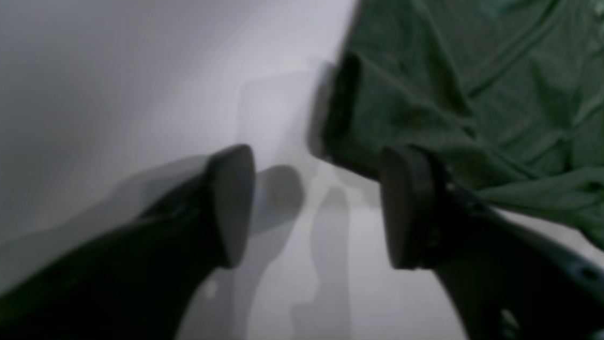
(1) Tell me the distance from the camera to the t-shirt at x=511, y=90. Give it in centimeters.
Solution: About 22.6 cm.
(2) What's the distance to pixel x=483, y=66 from the camera position? Give it in centimeters.
Solution: The depth is 20.8 cm.
(3) quick q: pixel x=199, y=170 under 7 cm from the cam?
Solution: No.
